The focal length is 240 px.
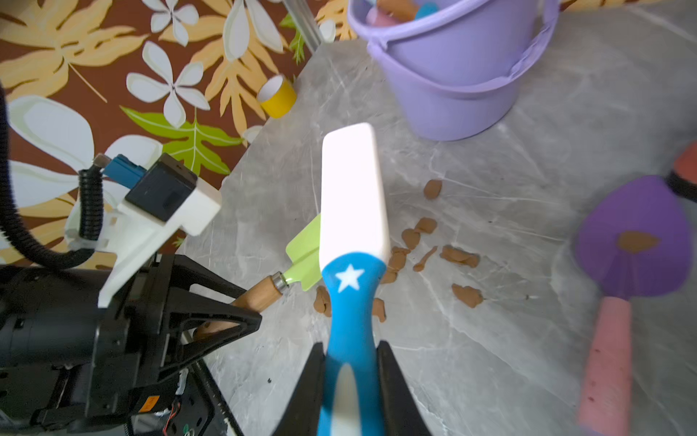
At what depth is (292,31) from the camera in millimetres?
681

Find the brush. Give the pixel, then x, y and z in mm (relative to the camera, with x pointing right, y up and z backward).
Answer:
(352, 196), at (3, 10, -125)

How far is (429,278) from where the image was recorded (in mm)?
293

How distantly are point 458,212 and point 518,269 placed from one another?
0.285ft

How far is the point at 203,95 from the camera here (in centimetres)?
56.7

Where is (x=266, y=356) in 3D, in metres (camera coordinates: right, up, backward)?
(-0.114, -0.186, -0.350)

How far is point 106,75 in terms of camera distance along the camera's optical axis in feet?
1.454

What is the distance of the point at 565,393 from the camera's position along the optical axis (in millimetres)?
205

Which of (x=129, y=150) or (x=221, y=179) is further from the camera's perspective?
(x=221, y=179)

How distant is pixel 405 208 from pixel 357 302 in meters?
0.269

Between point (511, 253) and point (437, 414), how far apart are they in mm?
171

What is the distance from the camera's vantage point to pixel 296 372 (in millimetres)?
319

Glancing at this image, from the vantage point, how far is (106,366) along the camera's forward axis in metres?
0.142

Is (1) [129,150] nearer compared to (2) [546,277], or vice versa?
(2) [546,277]

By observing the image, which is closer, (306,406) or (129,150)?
(306,406)

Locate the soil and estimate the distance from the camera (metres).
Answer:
(458, 256), 0.281 metres

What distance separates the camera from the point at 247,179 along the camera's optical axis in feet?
1.863

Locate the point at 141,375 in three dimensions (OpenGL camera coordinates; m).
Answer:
(-0.139, -0.099, -0.165)

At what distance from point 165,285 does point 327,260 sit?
14.1 centimetres
